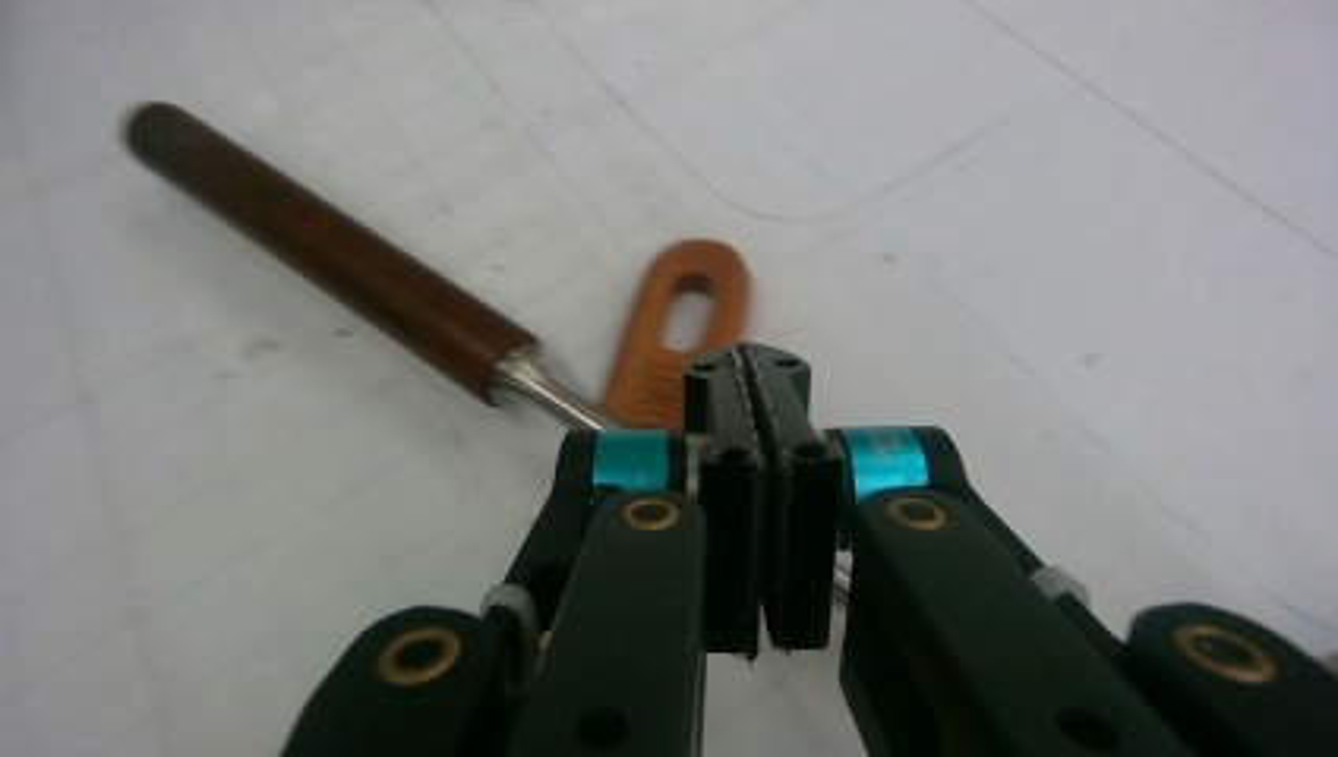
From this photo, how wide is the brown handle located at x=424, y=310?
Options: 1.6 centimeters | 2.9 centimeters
1.6 centimeters
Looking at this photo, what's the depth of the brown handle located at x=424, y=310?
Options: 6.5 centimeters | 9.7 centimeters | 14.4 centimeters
14.4 centimeters
